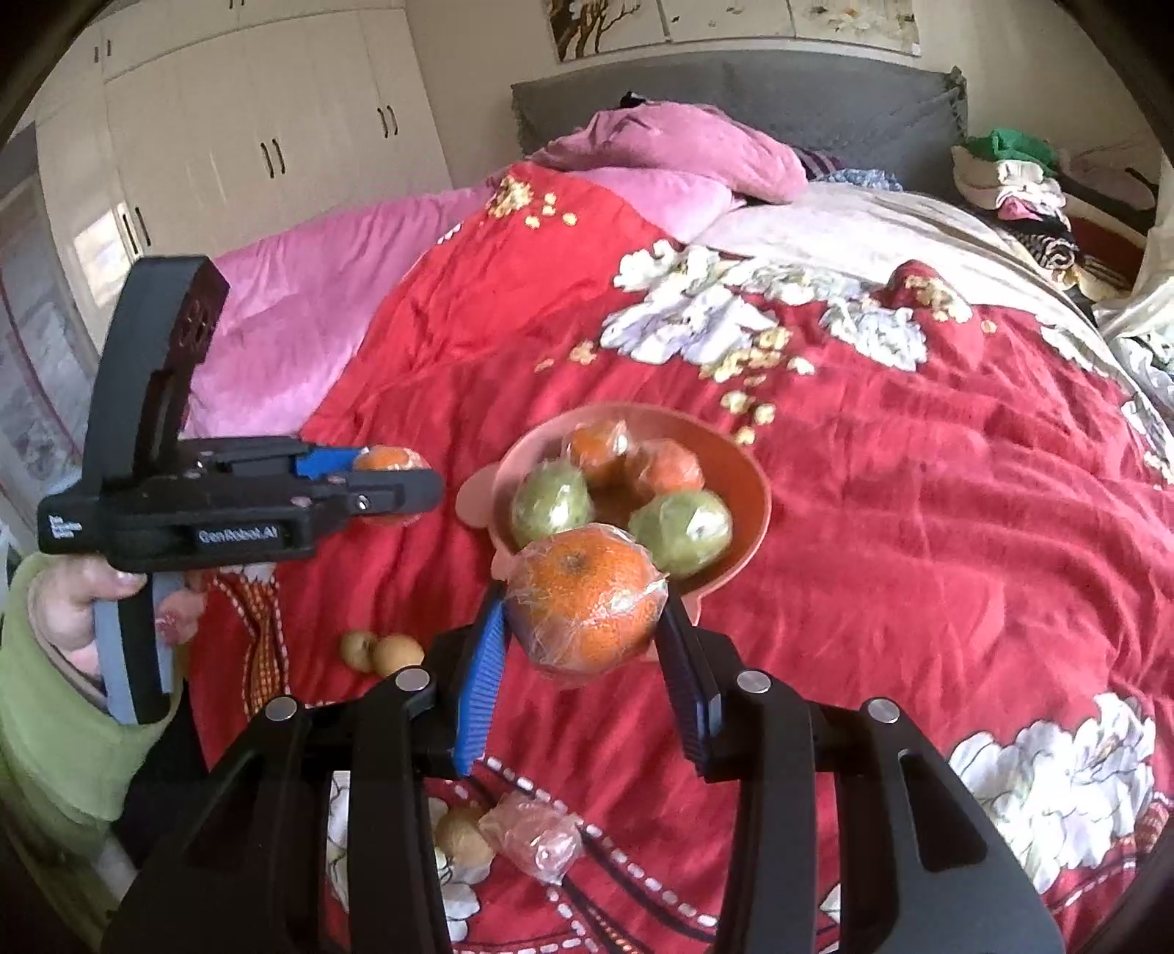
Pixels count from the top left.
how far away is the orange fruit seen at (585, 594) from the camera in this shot The depth is 0.097 m.
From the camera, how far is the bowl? About 0.228 m from the camera.
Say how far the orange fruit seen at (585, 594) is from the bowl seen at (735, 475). Roughly 0.156 m.
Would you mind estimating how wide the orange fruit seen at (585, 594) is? Somewhere near 0.036 m.
